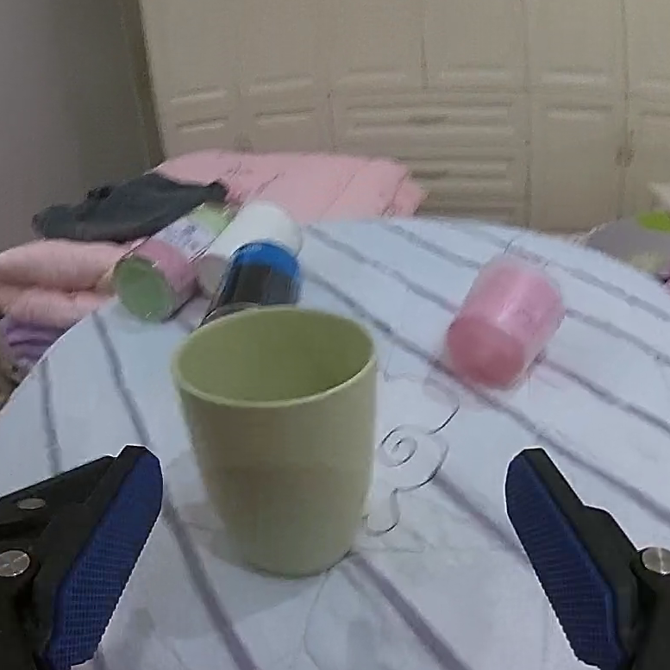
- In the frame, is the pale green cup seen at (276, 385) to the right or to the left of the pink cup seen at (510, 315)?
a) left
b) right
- a) left
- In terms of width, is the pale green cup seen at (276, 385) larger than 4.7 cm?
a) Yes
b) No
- a) Yes
